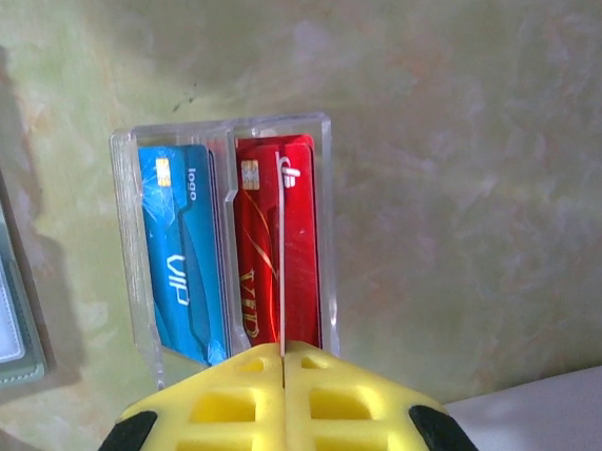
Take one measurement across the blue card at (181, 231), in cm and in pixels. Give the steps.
Actual span ≈ 8.7 cm
Opposite edges: (174, 146), (192, 359)
Span in the image = √((192 − 174)² + (359 − 146)²) = 214 px
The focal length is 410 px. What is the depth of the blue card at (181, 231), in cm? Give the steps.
Depth = focal length × actual span / span in the image = 410 × 8.7 / 214 = 16.7 cm
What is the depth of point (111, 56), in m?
0.18
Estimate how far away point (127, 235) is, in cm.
19.1
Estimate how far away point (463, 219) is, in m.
0.21
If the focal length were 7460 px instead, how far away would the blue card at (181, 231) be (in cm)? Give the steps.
Depth = focal length × actual span / span in the image = 7460 × 8.7 / 214 = 303.3 cm
